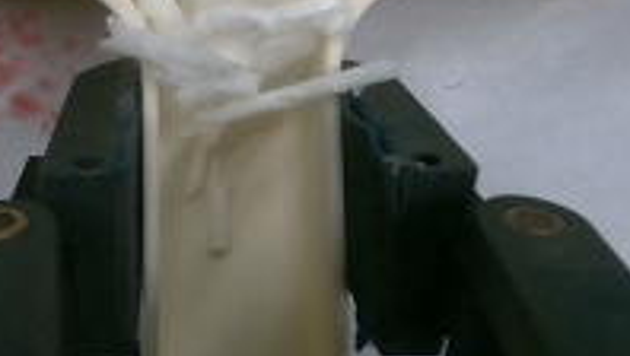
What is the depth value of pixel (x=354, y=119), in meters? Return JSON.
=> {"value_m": 0.084}
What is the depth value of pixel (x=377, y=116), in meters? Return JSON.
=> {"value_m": 0.082}
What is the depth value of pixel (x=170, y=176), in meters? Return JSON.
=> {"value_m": 0.085}
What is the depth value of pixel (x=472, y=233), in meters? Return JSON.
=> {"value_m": 0.072}
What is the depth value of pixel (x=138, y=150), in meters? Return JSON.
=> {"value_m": 0.079}
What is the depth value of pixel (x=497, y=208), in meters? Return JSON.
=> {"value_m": 0.074}
